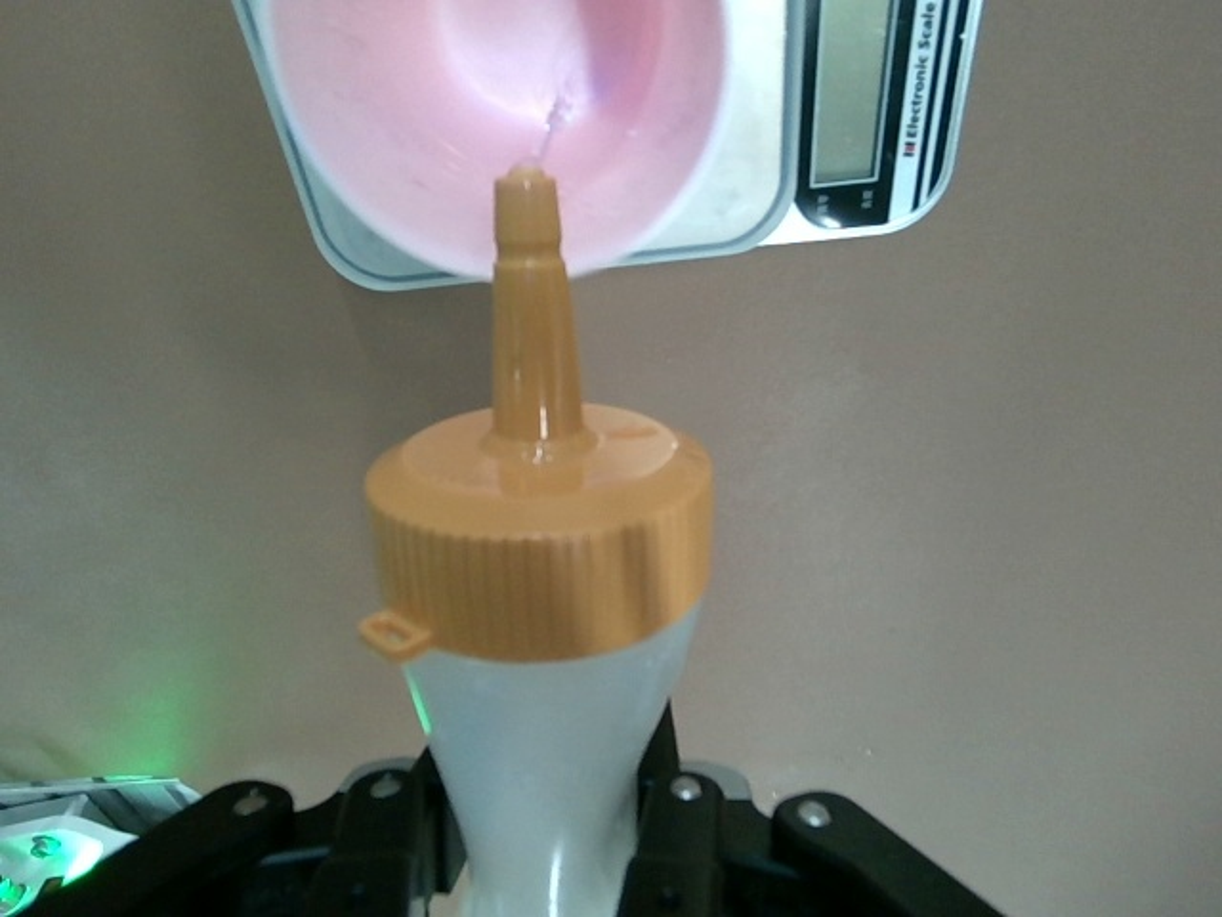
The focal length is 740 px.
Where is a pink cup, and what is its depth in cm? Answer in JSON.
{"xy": [417, 100], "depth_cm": 16.3}
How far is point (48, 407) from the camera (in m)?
0.298
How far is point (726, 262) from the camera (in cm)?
26.9
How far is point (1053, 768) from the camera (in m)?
0.476
